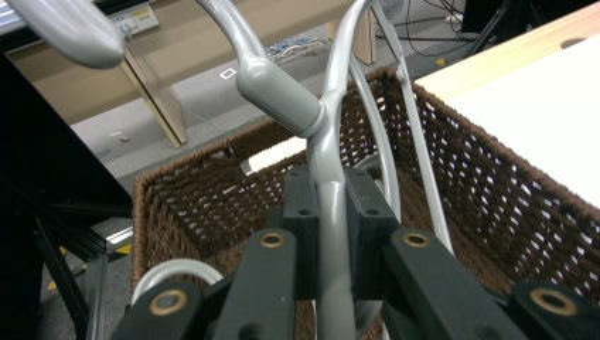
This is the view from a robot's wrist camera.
I'm trying to figure out how much farther back pixel (78, 104) is than the basket at (495, 184). Any idea, in cm? Answer in JSON.
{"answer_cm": 115.9}
What depth does the camera see pixel (585, 57) at, in cm? Answer in JSON.
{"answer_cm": 42.7}
is pixel (88, 323) behind pixel (402, 115) depth-wise
Answer in JSON.
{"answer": true}
Tell me how far it is between the basket at (495, 184) and pixel (402, 115). Report lengths in cm. Answer in JSON.
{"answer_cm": 11.2}
How far off is pixel (435, 264) from pixel (211, 43), in cm? Answer in JSON.
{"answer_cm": 157.7}
In the actual world, pixel (78, 104) is how far from pixel (88, 323), in cm? Answer in JSON.
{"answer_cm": 93.4}
